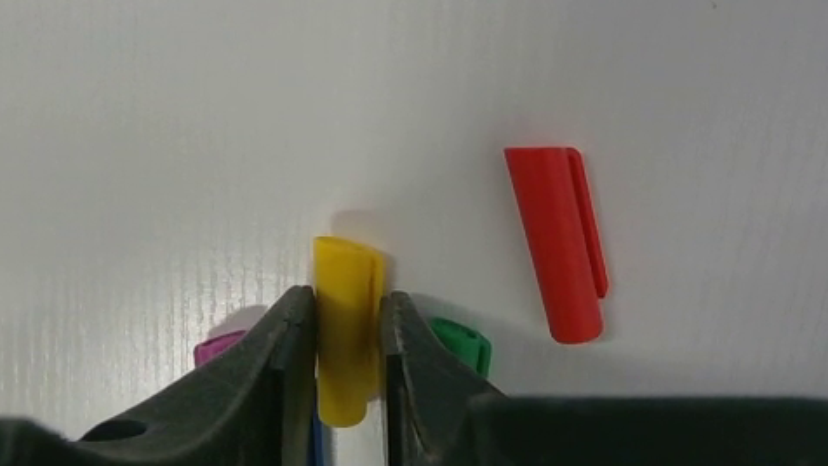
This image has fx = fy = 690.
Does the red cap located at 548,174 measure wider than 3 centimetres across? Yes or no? No
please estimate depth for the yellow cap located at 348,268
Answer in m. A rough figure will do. Around 0.14 metres
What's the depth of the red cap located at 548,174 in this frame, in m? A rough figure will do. Around 0.13 metres
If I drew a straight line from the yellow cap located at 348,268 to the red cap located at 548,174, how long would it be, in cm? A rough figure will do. Around 4 centimetres
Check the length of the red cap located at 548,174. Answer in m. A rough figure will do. Around 0.04 metres
